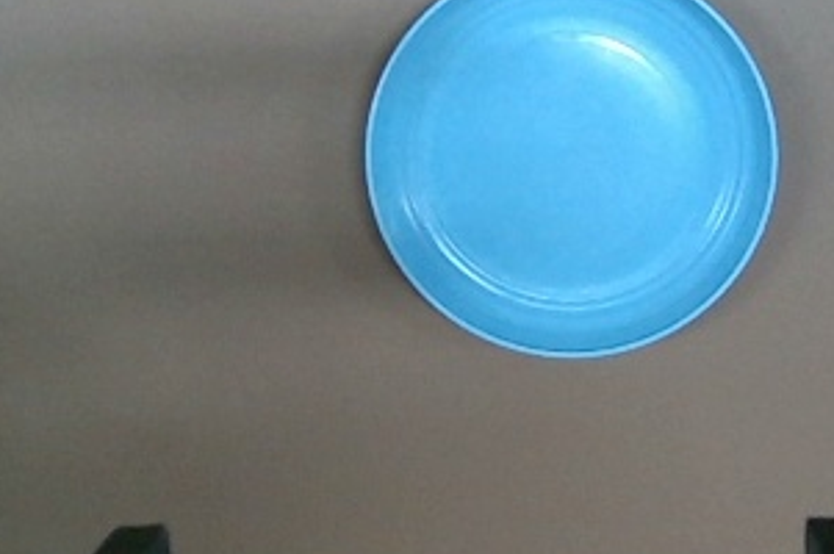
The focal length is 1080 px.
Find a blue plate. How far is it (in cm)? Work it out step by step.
Pixel: (572, 134)
Endpoints: (367, 156), (777, 156)
Apparent size = 777 − 367 = 410 px
True size ≈ 19.8 cm
Depth = focal length × true size ÷ apparent size = 1080 × 19.8 ÷ 410 = 52.2 cm
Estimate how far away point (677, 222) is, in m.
0.54
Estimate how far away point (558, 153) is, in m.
0.54
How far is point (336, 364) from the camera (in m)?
0.56
